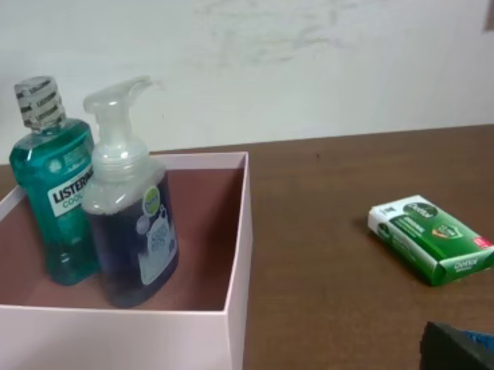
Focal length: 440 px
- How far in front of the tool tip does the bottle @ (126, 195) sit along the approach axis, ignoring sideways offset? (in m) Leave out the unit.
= 0.22
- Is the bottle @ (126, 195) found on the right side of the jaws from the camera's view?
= No
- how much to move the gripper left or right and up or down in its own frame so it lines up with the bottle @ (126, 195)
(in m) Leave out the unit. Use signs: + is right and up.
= [-0.05, -0.06]
